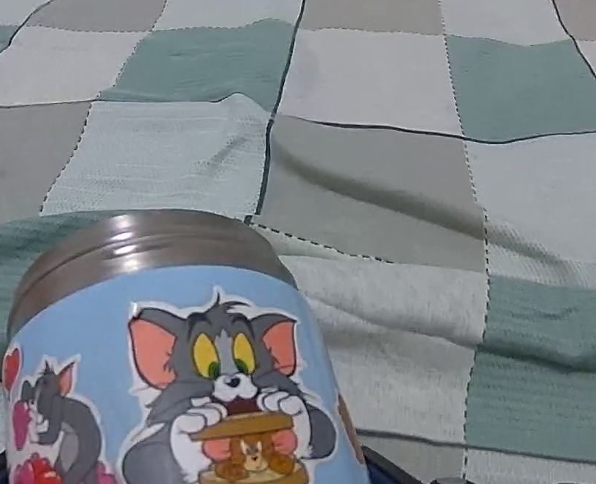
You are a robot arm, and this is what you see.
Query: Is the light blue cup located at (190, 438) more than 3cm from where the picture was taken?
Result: yes
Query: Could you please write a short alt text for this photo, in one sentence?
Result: A container with cartoon stickers and a metal rim in front of a patchwork-patterned bedspread.
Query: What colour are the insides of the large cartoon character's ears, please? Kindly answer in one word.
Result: Pink
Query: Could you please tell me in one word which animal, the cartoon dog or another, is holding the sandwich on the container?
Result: Cat
